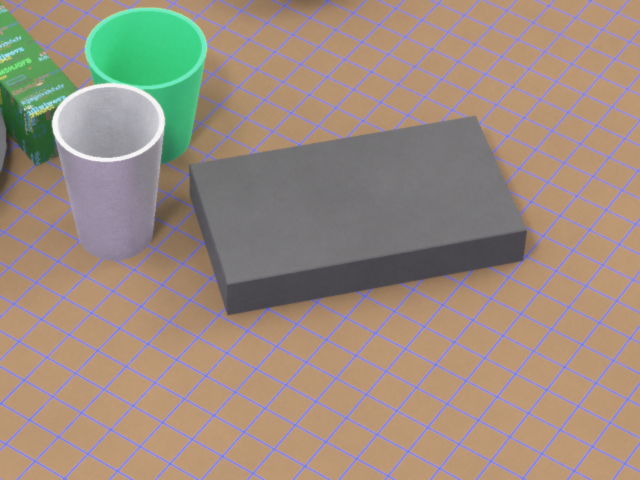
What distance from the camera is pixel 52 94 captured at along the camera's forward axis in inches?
57.36

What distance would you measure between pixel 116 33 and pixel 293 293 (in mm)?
219

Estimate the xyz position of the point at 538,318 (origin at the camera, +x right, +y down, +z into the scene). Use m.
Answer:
(0.137, 0.049, 1.396)

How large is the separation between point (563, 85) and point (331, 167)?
0.658 ft

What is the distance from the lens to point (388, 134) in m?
1.461

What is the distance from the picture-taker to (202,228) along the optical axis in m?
1.430

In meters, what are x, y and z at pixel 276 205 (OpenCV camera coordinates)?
(-0.028, -0.022, 1.415)

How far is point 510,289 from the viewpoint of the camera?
141.2 centimetres

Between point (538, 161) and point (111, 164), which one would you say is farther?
point (538, 161)

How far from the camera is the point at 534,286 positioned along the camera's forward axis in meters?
1.414

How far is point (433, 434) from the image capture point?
1331 millimetres

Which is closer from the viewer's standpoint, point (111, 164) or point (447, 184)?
point (111, 164)

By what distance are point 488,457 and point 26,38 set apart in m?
0.434

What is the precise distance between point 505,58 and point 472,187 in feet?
0.534

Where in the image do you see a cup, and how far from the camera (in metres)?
(151, 62), 1.489 metres

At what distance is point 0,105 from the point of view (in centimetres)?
148.5

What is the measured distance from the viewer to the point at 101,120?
4.597ft
